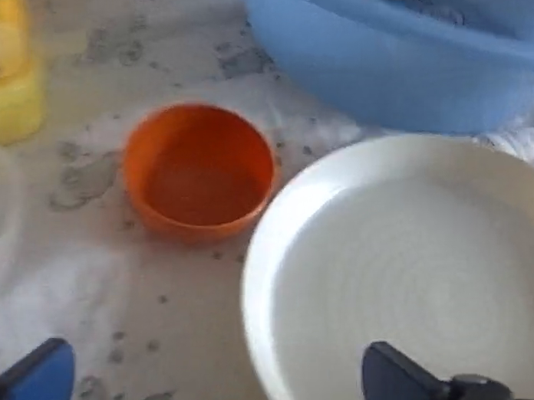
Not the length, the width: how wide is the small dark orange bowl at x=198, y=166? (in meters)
0.066 m

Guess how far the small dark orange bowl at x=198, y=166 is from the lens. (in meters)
0.267 m

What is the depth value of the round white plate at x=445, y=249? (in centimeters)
25.2 cm

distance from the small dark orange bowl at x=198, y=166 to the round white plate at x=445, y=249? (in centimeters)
12.3 cm

